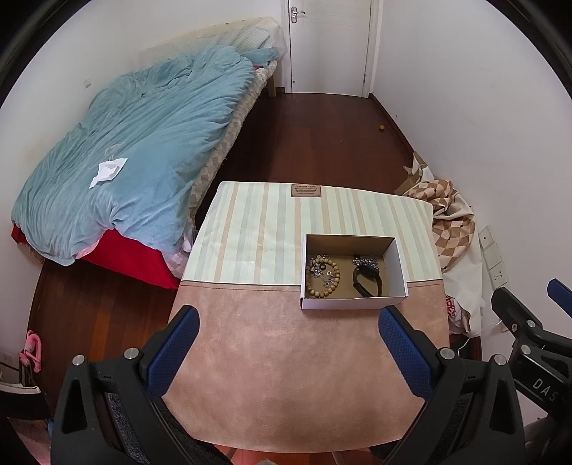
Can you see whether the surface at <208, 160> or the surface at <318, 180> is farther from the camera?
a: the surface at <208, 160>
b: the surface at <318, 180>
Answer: b: the surface at <318, 180>
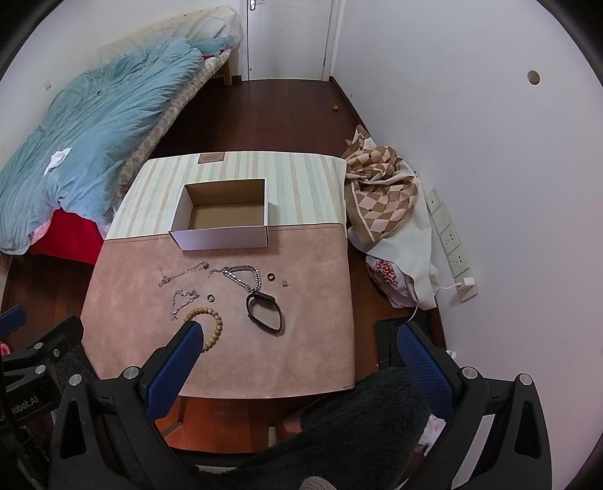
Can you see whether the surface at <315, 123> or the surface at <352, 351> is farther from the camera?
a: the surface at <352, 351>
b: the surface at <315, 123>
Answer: b: the surface at <315, 123>
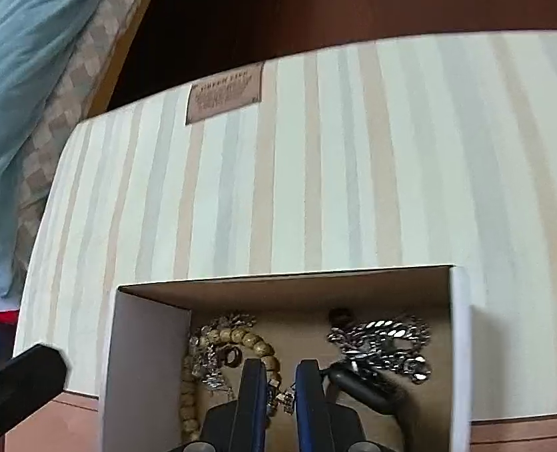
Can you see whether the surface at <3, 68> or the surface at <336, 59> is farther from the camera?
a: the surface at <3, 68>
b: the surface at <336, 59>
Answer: a: the surface at <3, 68>
